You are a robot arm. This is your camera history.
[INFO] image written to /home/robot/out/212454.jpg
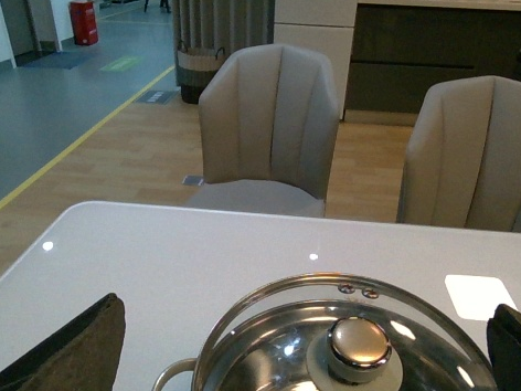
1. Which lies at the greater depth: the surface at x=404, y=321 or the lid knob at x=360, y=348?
the surface at x=404, y=321
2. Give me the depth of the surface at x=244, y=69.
150.0 cm
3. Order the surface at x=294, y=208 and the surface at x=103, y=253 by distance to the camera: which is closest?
the surface at x=103, y=253
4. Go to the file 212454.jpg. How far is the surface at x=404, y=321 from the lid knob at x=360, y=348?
10.2 cm
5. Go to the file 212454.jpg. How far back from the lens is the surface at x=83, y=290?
64.9 cm
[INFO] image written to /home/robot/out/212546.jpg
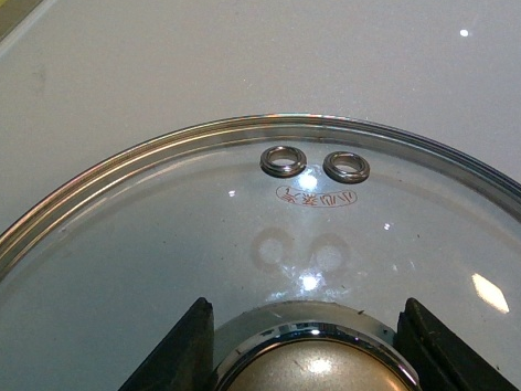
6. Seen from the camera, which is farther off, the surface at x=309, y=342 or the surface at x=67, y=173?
the surface at x=67, y=173
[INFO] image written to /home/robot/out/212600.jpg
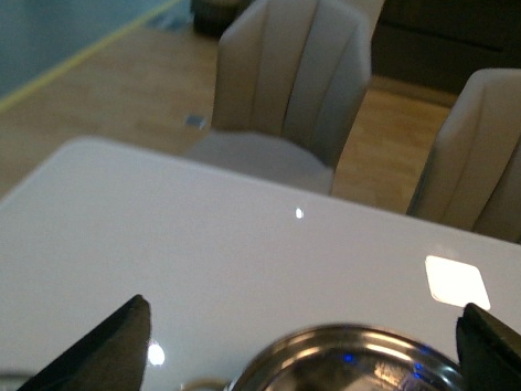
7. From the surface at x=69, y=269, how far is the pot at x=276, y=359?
33.5 cm
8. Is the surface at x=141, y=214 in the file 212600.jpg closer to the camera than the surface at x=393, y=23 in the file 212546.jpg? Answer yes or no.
no
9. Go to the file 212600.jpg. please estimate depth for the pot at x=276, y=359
32.5 cm
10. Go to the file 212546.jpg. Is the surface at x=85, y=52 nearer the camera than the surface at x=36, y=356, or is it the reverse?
the surface at x=36, y=356
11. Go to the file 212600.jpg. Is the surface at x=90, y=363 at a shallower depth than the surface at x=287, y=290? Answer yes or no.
yes
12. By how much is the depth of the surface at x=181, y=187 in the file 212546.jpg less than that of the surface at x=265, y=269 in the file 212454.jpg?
52.6 cm
